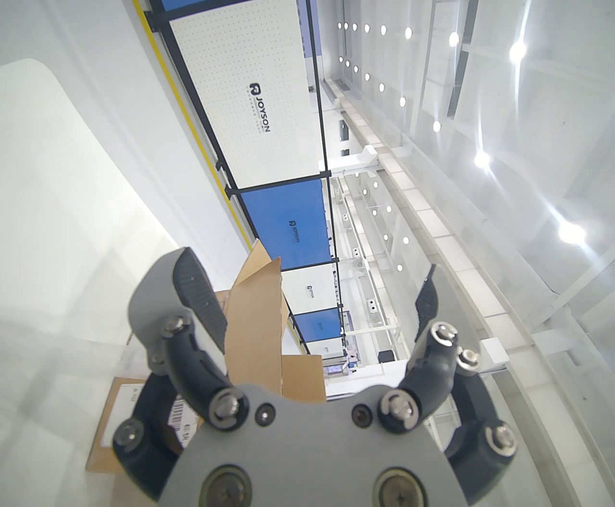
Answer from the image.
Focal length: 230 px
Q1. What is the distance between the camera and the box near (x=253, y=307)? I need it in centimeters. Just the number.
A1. 31

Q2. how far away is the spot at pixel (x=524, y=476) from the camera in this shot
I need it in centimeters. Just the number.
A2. 354

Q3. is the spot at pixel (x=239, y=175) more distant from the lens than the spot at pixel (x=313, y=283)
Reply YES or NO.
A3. NO

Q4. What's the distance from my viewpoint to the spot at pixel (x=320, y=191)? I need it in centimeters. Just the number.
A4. 256

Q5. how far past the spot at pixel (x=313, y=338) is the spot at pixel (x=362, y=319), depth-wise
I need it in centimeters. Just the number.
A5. 226

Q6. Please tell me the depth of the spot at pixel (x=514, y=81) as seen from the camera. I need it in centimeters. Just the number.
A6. 353

